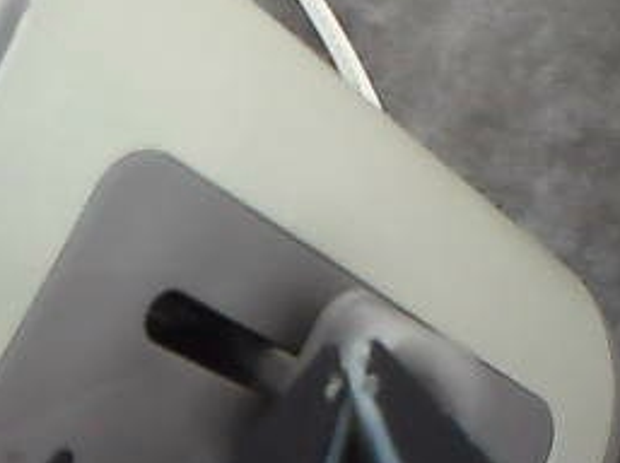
How far back from the lens is point [483, 42]? Measure in centimeters. Round it. Reply in plain English.

Measured from the camera, point [483, 42] is 32 centimetres away.

How far back from the lens is point [293, 425]? Measure in centimeters. Round it. Reply in plain English.

Measured from the camera, point [293, 425] is 11 centimetres away.

How far back from the lens is point [548, 27]? Measure in centimeters. Round it. Reply in plain English.

Measured from the camera, point [548, 27] is 30 centimetres away.

How far back from the lens is point [392, 39]? Measure in centimeters. Round it. Reply in plain English.

Measured from the camera, point [392, 39] is 35 centimetres away.

How far back from the lens is point [261, 244]? Measure in centimeters. Round it. Reply in plain English.

Measured from the camera, point [261, 244] is 14 centimetres away.

